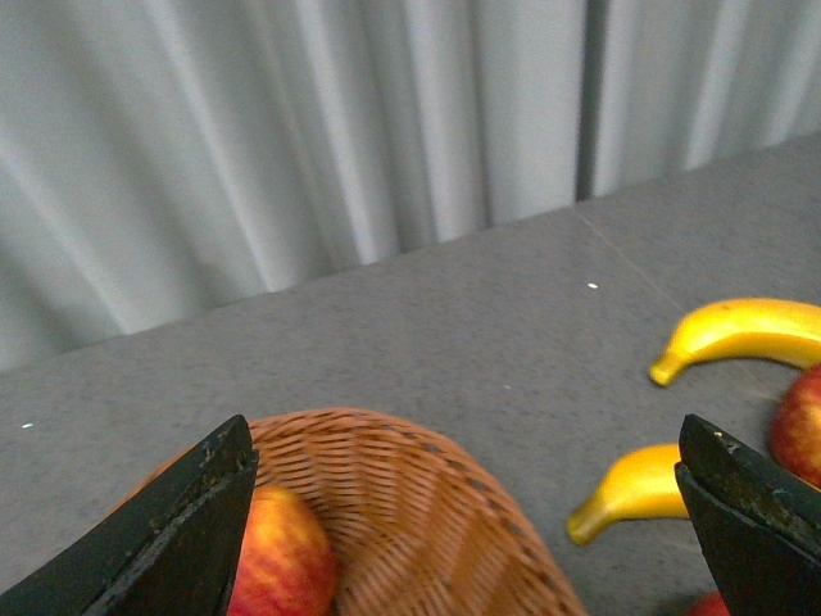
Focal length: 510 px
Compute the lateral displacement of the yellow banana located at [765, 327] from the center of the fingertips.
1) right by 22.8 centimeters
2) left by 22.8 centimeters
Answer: 1) right by 22.8 centimeters
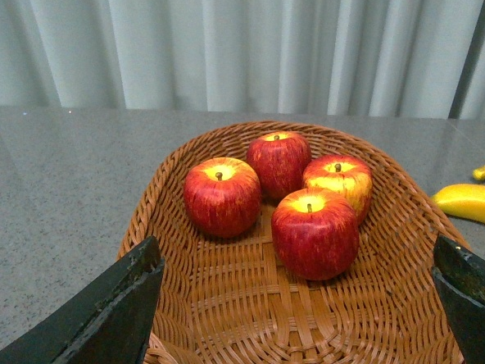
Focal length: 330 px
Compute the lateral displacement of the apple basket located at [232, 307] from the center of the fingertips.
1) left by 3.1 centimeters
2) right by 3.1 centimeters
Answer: 1) left by 3.1 centimeters
